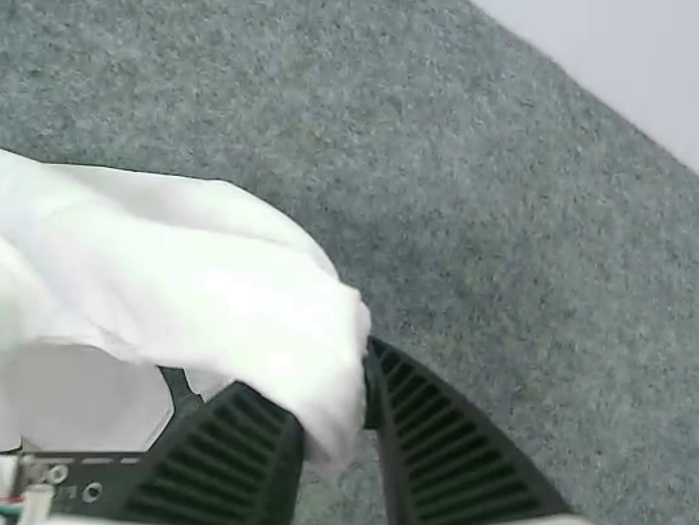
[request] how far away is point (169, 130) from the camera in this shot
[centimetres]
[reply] The camera is 31.1 cm from point (169, 130).
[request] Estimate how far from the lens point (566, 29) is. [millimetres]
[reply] It's about 372 mm away.
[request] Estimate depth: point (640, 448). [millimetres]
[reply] The depth is 368 mm.
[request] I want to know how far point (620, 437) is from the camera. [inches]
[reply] Roughly 14.3 in.
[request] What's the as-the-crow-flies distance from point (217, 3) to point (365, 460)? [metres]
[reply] Somewhere around 0.259 m.
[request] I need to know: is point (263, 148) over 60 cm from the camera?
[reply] No
